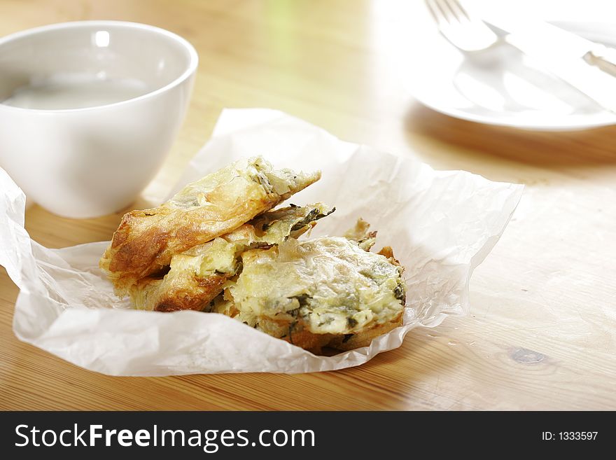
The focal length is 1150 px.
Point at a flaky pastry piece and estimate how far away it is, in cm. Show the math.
Location: (196, 218)
Edge pixels: (101, 268), (318, 171)
Span in pixels = √((318 − 101)² + (268 − 171)²) = 238 px
True span ≈ 10.5 cm
Depth = focal length × true span / span in pixels = 1150 × 10.5 / 238 = 50.7 cm
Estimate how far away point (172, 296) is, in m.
0.503
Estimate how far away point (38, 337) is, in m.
0.467
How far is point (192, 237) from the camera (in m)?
0.507
